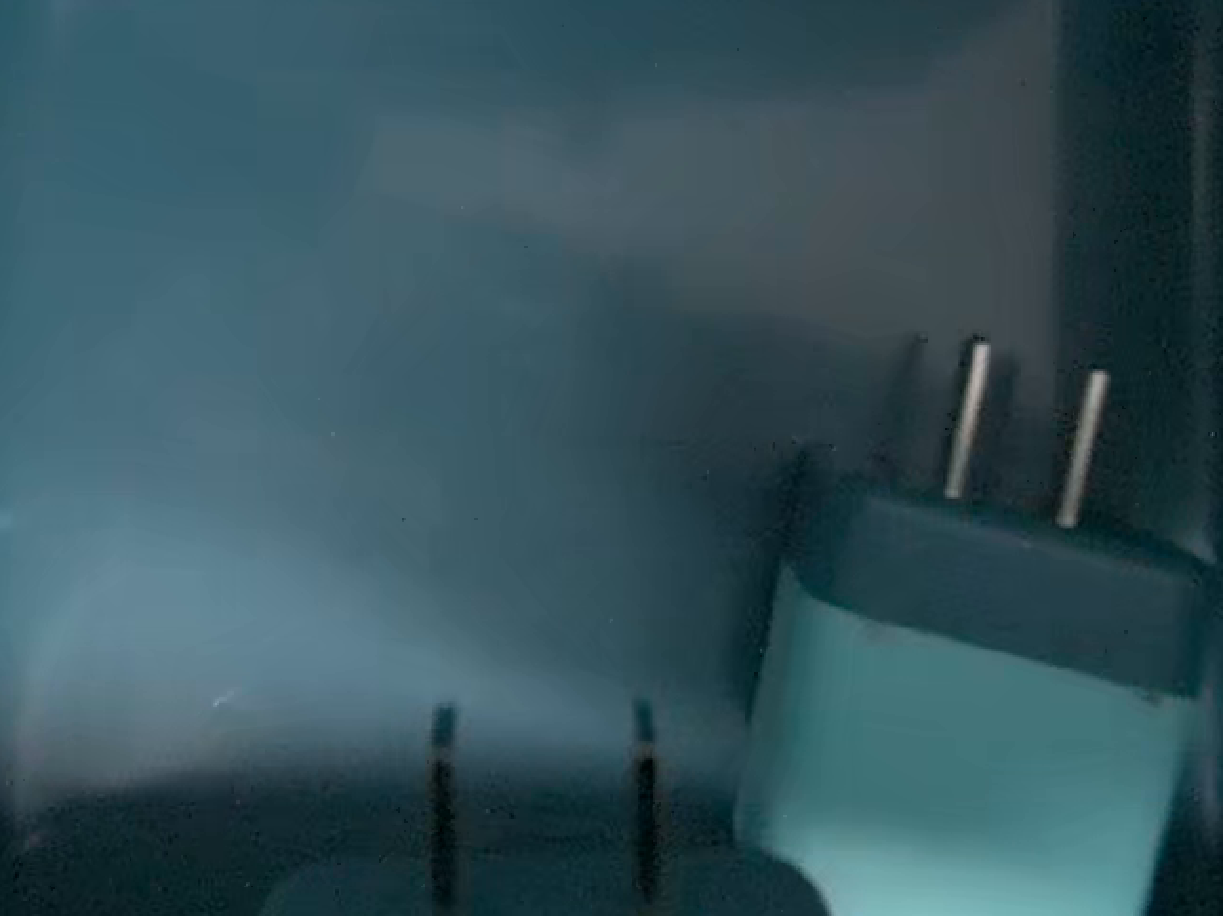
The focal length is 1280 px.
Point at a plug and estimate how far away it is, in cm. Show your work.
Position in the image: (985, 652)
Endpoints: (771, 614), (1193, 709)
Size in pixels = sqrt((1193 - 771)^2 + (709 - 614)^2) = 433 px
True size ≈ 4.3 cm
Depth = focal length * true size / size in pixels = 1280 * 4.3 / 433 = 12.7 cm
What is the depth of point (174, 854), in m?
0.162
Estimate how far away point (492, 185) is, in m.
0.163
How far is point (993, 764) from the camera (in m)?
0.131
